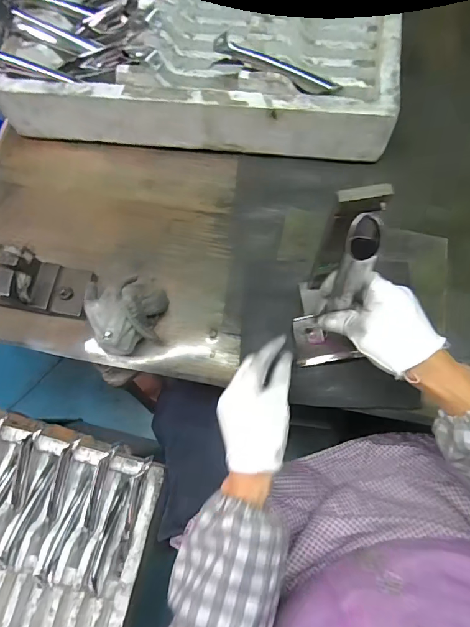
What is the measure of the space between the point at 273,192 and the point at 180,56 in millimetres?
248

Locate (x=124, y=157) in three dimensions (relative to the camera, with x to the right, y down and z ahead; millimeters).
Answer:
(-166, -234, 588)

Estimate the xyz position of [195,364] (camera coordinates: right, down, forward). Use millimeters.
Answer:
(-50, 65, 492)

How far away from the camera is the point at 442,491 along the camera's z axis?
1.511 ft

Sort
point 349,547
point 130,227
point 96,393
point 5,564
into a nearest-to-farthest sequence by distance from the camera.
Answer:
point 349,547 < point 130,227 < point 5,564 < point 96,393

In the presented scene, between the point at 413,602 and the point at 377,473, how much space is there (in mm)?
199

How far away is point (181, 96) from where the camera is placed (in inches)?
19.66

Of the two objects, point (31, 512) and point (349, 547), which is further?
point (31, 512)

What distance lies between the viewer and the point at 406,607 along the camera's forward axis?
0.341 meters

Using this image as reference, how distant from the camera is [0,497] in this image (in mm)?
685

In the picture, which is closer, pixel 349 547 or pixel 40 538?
pixel 349 547

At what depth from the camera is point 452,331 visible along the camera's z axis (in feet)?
1.562

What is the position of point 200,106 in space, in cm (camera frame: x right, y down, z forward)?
(-4.4, -26.6, 50.3)

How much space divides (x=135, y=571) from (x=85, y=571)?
0.078 m

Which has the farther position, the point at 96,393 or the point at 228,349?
the point at 96,393

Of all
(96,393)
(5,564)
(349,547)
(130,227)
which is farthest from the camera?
(96,393)

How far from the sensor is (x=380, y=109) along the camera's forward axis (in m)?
0.470

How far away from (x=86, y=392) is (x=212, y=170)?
959 mm

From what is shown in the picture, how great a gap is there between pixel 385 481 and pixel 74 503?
0.515 metres

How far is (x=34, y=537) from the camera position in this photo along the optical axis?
0.650 metres

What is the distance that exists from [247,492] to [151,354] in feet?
0.699

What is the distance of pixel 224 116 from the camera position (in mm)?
503

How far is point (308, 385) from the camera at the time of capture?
0.469 m
